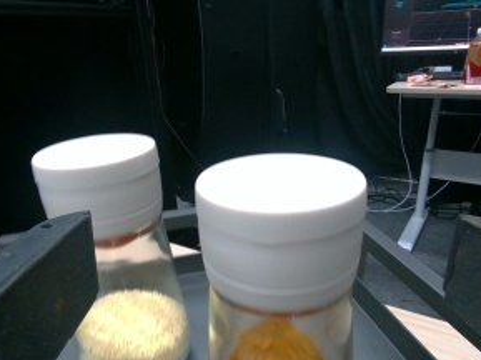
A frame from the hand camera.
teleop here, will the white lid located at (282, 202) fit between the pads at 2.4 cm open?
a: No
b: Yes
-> a
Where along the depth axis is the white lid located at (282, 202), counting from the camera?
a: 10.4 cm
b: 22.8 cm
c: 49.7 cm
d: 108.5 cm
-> a
